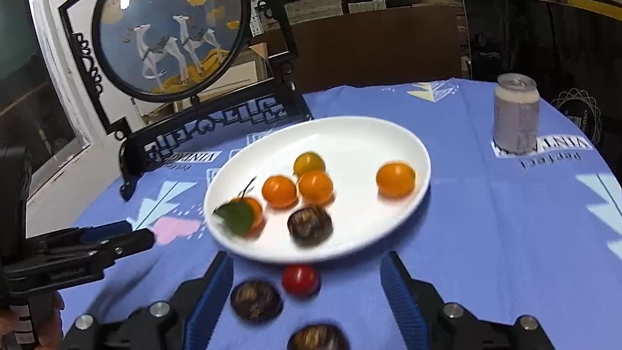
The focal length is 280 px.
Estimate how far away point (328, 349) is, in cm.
15.4
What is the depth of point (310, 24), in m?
1.035
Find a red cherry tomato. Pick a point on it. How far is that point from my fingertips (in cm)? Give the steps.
Where the fingertips would meet: pixel (308, 259), depth: about 12.9 cm
Red cherry tomato: pixel (301, 280), depth: about 20.3 cm
Forward = object depth - fingertip depth = 20.3 - 12.9 = 7.4 cm
Right of the fingertips: about -0.4 cm
Down from the fingertips: about 3.8 cm
Distance = sqrt(forward^2 + right^2 + down^2) = sqrt(7.4^2 + (-0.4)^2 + 3.8^2) = 8.3 cm
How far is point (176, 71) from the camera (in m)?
0.426
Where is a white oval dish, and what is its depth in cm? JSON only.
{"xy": [354, 146], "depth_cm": 36.9}
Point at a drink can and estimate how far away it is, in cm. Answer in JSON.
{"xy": [517, 97], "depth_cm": 24.0}
